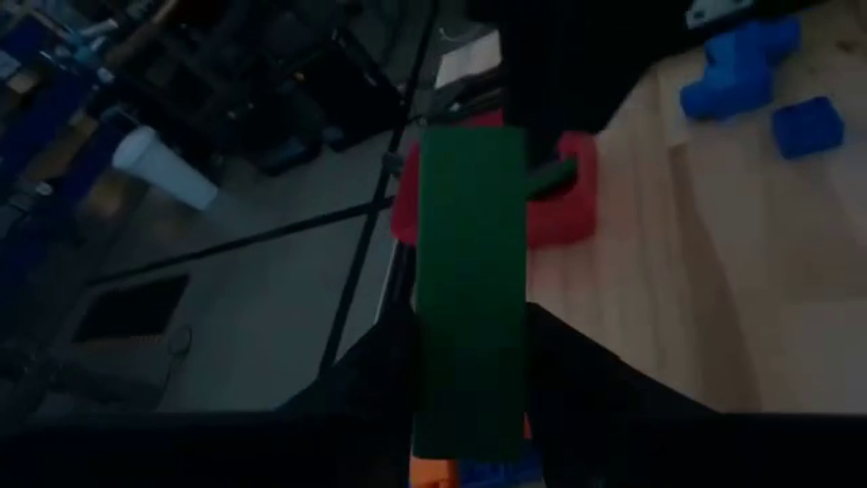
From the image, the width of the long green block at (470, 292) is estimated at 2.4cm.
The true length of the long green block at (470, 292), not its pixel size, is 7.2cm.
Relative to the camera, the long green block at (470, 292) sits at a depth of 9.6cm.
